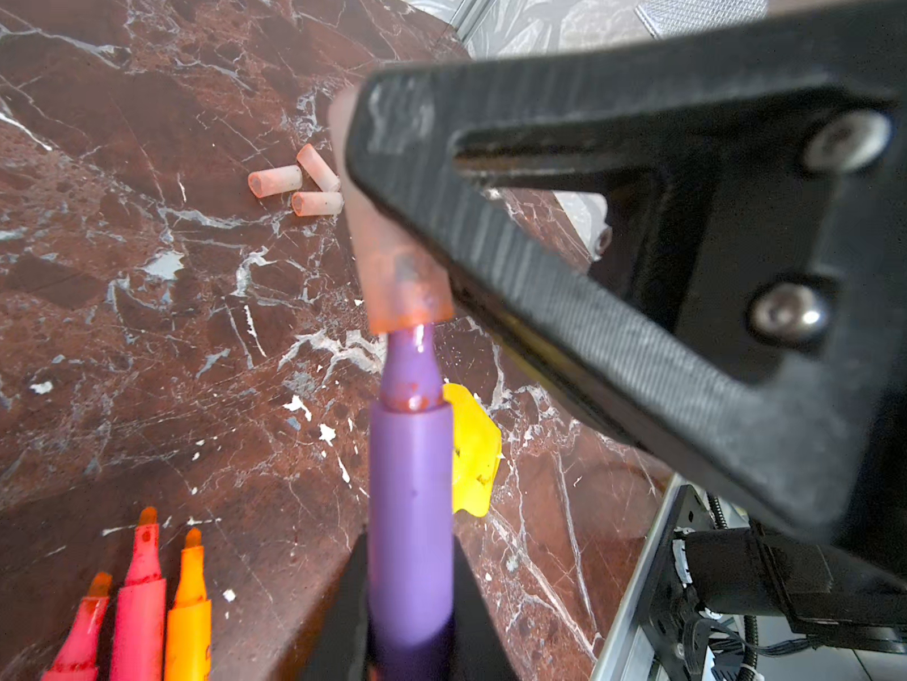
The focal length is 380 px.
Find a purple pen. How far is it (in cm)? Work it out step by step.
Position in the image: (410, 471)
Edges: (369, 502), (452, 502)
Size in the image = 452 − 369 = 83 px
Real size ≈ 1.4 cm
Depth = focal length × real size / size in the image = 380 × 1.4 / 83 = 6.4 cm
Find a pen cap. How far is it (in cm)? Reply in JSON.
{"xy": [402, 282], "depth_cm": 6.2}
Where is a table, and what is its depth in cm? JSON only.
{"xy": [45, 295], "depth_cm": 17.3}
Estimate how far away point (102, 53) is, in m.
0.24
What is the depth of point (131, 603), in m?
0.14
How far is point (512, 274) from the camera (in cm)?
5.4
